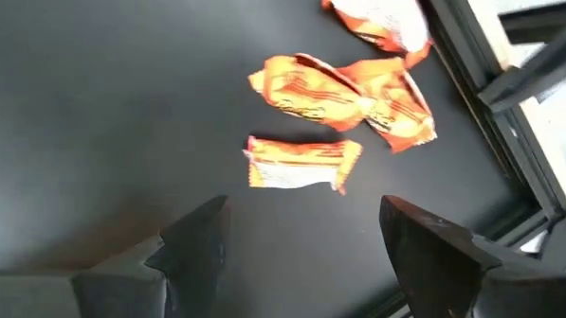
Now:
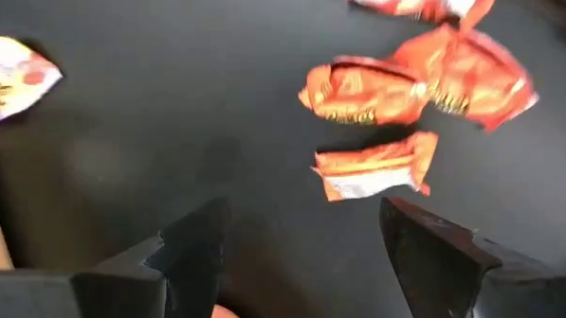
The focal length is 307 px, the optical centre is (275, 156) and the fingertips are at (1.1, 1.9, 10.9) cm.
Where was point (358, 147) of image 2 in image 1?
[291, 141]
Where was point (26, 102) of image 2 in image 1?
out of view
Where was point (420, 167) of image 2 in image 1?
[343, 170]
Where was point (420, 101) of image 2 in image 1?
[360, 113]
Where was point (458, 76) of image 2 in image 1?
[388, 101]
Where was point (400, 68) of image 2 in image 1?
[351, 81]
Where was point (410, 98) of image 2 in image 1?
[353, 108]
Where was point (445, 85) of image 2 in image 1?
[379, 105]
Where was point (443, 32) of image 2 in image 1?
[394, 62]
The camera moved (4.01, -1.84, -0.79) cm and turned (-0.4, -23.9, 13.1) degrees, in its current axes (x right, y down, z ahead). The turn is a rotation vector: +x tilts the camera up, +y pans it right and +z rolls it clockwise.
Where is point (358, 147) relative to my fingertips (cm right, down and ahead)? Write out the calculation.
In image 1: (291, 141)
Lens distortion: small
Corrected for the turn = (291, 141) rotated by (0.4, 23.9, -13.1) degrees = (425, 117)
Disparity in x = 425 - 358 = 67 px
Pixels from centre = 425 - 275 = 150 px
Depth = (focal length * move right - pixels from centre * move ahead) / disparity = (307 * 4.01 - 150 * (-0.79)) / 67 = (1231.07 - (-118.5)) / 67 = 1349.57 / 67 = 20.1 cm
Right of the camera = (x - centre x) * depth / focal length = (358 - 275) * 20.1 / 307 = 5.4 cm
Down from the camera = (y - centre y) * depth / focal length = (147 - 156) * 20.1 / 307 = -0.6 cm
From the fingertips = (right, down, depth) - fingertips = (5.4, -0.6, 20.1) - (1.1, 1.9, 10.9) = (4.3, -2.5, 9.2) cm
Would closing now pinch that exact spot? no
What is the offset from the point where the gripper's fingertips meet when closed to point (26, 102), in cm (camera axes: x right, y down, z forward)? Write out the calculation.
In image 1: out of view, so can't triangulate
Estimated depth: about 25.2 cm
Right of the camera: about -20.8 cm
Down from the camera: about -4.5 cm
From the fingertips = (right, down, depth) - fingertips = (-20.8, -4.5, 25.2) - (1.1, 1.9, 10.9) = (-21.9, -6.4, 14.3) cm
Would closing now pinch that exact spot? no
